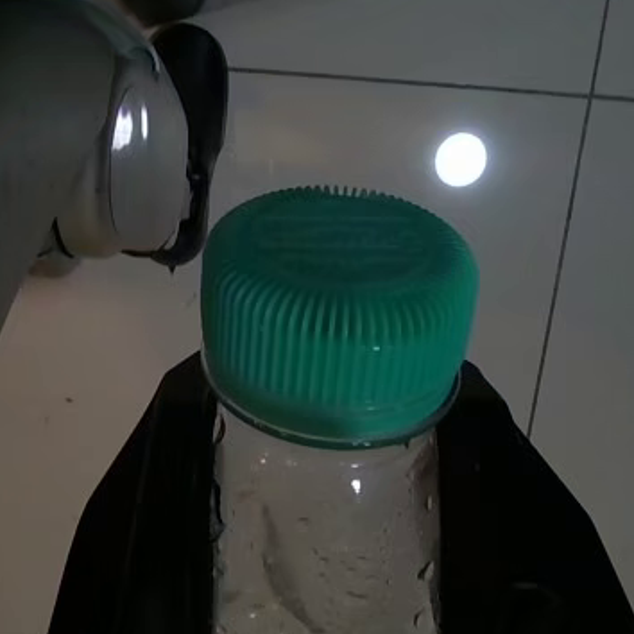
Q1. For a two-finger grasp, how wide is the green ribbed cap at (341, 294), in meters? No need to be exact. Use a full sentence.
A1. Edge to edge, the green ribbed cap at (341, 294) spans 0.03m.

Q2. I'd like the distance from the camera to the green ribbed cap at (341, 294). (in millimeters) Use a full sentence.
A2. The green ribbed cap at (341, 294) has a depth from the camera of 67mm.

